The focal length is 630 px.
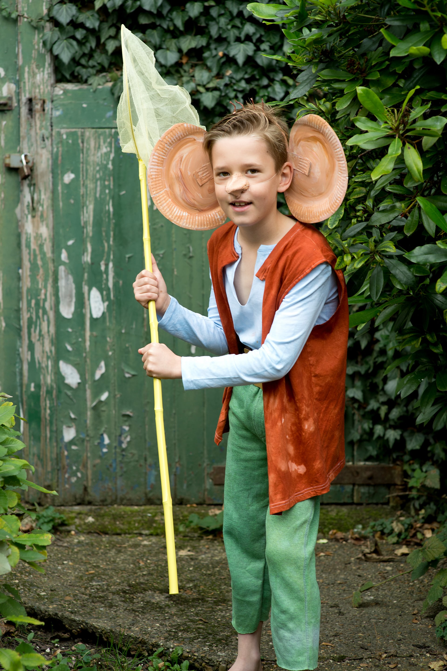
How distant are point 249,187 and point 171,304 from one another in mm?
507

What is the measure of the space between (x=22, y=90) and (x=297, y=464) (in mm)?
2575

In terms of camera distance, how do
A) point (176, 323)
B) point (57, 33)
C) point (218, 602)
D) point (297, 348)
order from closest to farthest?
point (297, 348) < point (176, 323) < point (218, 602) < point (57, 33)

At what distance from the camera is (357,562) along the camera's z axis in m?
3.01

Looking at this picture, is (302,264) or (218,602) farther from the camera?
(218,602)

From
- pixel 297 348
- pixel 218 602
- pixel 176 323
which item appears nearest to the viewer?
pixel 297 348

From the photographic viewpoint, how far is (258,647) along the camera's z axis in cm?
201

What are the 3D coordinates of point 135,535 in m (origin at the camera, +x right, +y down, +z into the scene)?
(-0.46, 1.06, 3.34)

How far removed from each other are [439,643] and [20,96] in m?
3.16

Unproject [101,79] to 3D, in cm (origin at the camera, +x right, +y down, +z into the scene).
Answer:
(-64, -134, 329)

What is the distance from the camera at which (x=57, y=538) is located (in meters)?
3.22

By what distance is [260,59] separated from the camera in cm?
318

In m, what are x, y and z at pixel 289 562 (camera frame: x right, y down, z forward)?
(0.18, 0.63, 1.75)

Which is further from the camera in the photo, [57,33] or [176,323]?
[57,33]

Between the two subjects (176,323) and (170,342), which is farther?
(170,342)

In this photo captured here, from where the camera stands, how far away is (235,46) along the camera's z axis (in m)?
3.18

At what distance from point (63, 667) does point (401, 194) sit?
1.68 meters

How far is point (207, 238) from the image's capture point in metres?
3.40

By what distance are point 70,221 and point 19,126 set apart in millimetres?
557

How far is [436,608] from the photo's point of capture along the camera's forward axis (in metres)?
2.43

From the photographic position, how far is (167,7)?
3178 mm

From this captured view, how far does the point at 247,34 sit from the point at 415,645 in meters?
2.84

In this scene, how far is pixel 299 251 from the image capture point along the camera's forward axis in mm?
1742
